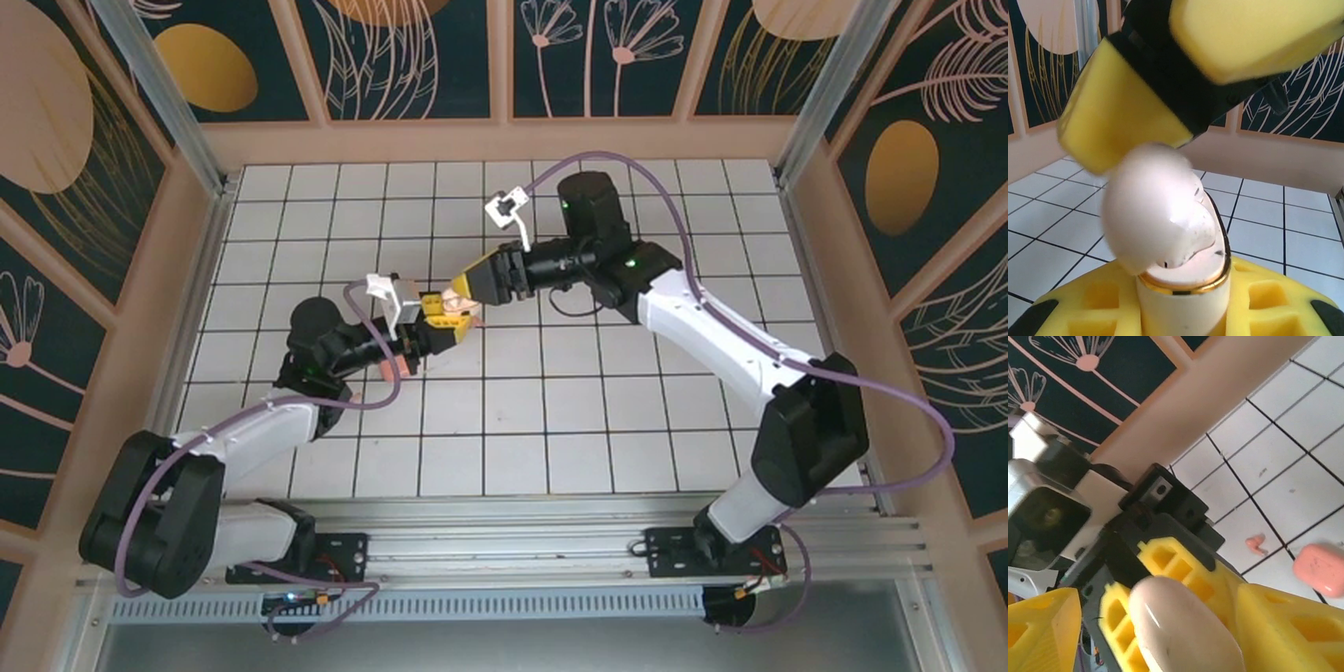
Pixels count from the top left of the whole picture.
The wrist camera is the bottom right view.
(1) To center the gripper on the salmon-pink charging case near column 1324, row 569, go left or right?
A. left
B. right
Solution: B
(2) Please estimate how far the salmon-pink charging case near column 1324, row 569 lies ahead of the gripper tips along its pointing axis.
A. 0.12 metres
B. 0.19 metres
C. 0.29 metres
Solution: B
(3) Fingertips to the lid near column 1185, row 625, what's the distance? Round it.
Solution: 0.02 metres
